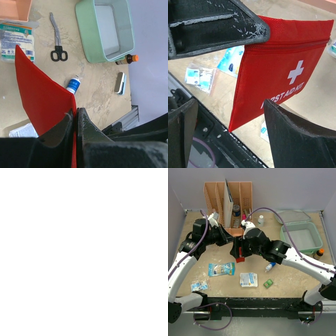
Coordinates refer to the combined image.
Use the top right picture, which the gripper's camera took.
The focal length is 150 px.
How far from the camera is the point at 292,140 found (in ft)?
0.27

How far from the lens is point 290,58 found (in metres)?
0.18

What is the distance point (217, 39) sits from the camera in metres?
0.12

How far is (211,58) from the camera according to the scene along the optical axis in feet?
1.59

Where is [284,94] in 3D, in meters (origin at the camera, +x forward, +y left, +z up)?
(0.222, -0.045, -0.014)

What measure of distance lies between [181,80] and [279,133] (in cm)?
50.6

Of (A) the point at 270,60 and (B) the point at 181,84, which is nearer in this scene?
(A) the point at 270,60

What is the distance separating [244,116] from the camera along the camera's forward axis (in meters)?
0.18

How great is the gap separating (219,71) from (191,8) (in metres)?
0.37

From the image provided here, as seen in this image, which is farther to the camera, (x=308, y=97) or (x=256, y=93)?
(x=308, y=97)

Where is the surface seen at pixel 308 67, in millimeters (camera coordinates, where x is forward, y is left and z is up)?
(232, -81, 23)

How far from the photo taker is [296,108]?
0.39 metres

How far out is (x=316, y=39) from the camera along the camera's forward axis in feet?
0.65

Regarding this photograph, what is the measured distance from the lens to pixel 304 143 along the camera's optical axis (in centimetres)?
7.0

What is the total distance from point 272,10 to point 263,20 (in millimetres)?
330

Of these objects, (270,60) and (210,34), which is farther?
(270,60)

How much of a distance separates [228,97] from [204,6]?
0.36 m
